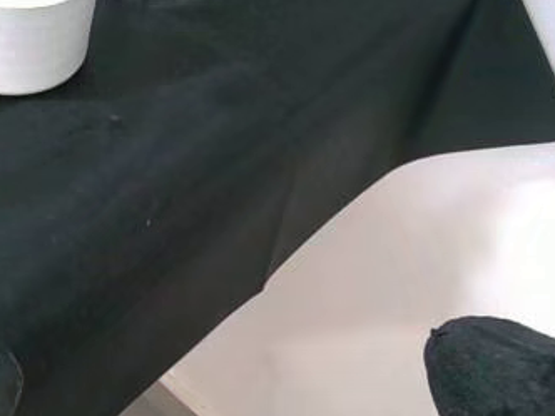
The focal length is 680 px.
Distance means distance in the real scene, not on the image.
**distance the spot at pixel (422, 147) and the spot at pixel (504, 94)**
I'd say 5.3 cm.

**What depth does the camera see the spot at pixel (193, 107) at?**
Roughly 27.2 cm.

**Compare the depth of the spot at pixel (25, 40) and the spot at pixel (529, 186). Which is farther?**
Looks like the spot at pixel (529, 186).

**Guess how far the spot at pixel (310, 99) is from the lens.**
About 31.6 cm from the camera.

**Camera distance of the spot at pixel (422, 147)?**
About 43.2 cm.

